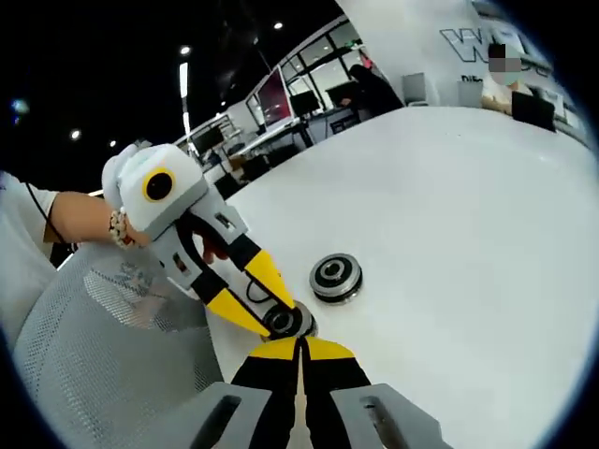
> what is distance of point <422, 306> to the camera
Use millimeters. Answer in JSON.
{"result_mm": 116}
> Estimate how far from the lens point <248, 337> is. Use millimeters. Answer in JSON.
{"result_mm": 157}
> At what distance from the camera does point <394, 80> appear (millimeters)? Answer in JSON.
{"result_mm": 1492}
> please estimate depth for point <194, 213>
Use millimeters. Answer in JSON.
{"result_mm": 156}
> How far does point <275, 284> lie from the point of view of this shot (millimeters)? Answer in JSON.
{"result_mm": 140}
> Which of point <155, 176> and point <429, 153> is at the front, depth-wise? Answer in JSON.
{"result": "point <155, 176>"}
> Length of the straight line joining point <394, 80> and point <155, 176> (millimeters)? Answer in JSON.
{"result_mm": 2462}
